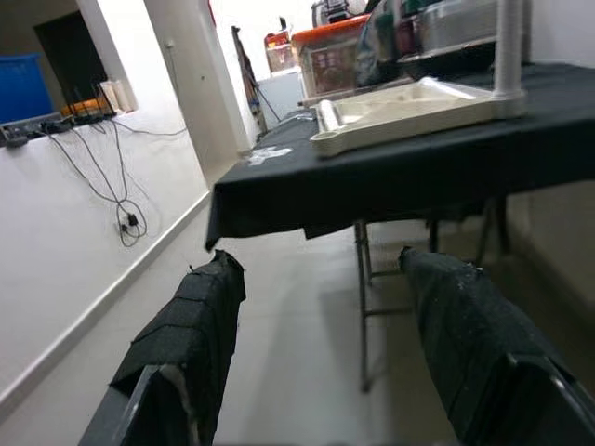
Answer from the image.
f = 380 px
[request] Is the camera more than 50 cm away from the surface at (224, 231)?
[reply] yes
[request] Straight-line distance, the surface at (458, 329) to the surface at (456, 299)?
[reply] approximately 0.6 cm
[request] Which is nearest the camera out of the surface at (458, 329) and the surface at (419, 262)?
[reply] the surface at (458, 329)
